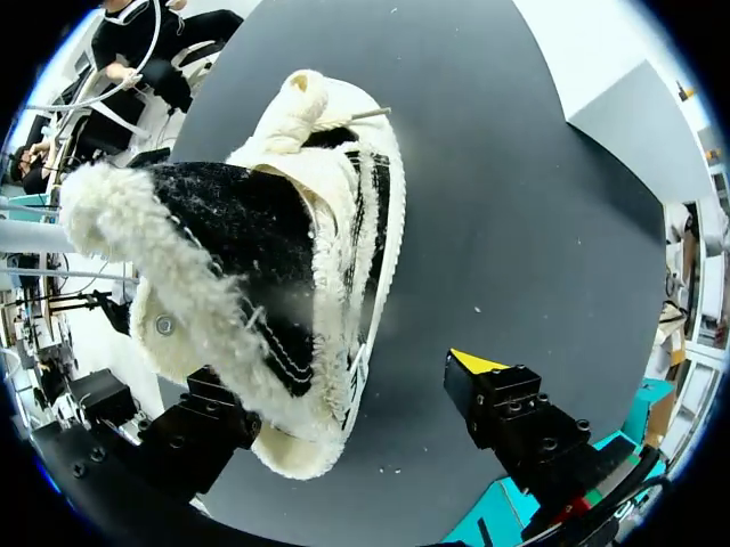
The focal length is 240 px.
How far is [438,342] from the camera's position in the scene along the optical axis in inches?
6.17

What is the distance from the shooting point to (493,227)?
15.3 centimetres

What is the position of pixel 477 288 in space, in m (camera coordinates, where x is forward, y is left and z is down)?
(0.155, -0.079, 0.013)

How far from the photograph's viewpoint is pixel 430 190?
0.506 ft

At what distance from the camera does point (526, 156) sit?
0.491 feet

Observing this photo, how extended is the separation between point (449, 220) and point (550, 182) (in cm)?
10.7

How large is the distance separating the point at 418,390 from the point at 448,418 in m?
0.04

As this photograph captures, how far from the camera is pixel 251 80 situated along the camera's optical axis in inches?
6.23

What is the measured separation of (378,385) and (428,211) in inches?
5.00

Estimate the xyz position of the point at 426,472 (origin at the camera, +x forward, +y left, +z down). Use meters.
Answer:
(0.159, -0.057, 0.188)

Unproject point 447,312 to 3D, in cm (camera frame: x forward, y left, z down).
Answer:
(15.6, -5.7, 2.9)

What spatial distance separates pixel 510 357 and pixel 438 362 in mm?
61

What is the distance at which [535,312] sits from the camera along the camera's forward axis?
0.15 m

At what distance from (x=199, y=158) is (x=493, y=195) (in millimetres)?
247

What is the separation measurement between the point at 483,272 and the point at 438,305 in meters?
0.04

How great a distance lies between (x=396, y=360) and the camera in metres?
0.16

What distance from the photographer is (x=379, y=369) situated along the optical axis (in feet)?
0.52

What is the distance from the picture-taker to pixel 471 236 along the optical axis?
0.505 ft
